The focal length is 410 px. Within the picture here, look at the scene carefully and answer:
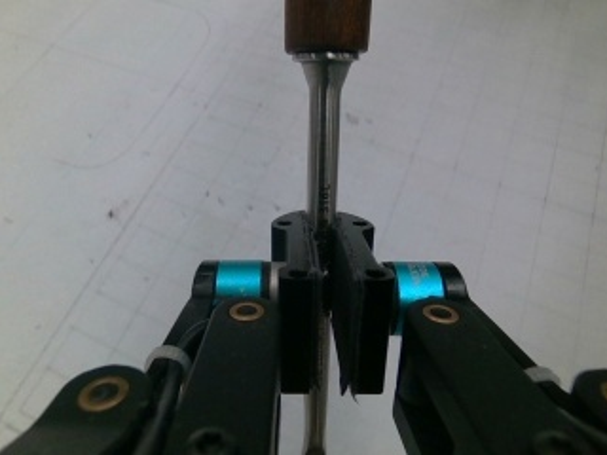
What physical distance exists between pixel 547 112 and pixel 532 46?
0.055m

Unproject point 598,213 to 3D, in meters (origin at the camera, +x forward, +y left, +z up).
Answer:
(0.220, -0.151, 0.007)

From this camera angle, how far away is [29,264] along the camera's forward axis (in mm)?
201

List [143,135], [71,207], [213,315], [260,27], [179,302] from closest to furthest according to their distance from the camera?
1. [213,315]
2. [179,302]
3. [71,207]
4. [143,135]
5. [260,27]

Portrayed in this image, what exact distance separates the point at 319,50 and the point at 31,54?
0.277 meters

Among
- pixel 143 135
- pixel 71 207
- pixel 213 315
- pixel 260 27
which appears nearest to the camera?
pixel 213 315

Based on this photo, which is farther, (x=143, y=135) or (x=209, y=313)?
(x=143, y=135)

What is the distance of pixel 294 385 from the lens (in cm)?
8.3

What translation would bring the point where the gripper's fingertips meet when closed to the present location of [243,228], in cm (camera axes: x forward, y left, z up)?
(9.9, 3.4, 0.7)

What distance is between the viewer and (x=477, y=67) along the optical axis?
0.867ft

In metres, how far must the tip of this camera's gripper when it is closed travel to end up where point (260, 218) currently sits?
0.105

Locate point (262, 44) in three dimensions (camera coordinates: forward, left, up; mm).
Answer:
(273, 27, 122)

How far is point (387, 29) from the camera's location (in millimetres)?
280

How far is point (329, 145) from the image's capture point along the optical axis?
91mm

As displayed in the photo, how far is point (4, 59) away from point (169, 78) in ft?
0.390

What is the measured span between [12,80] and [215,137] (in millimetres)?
147

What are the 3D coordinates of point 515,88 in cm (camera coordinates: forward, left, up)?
(25.7, -12.8, 8.5)

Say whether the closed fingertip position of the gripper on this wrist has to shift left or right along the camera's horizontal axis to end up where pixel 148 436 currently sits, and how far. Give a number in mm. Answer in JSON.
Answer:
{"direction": "left", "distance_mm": 22}

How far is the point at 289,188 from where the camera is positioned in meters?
0.223

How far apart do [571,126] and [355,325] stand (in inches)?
9.21

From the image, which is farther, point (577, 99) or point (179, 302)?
point (577, 99)

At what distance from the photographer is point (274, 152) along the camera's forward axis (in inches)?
9.20

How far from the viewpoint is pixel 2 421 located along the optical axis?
169 millimetres

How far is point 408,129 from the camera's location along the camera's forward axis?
9.52 inches

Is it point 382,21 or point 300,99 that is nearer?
point 300,99

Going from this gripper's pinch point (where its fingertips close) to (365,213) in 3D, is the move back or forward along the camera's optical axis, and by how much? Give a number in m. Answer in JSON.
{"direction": "forward", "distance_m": 0.103}

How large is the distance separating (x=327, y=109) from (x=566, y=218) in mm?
184
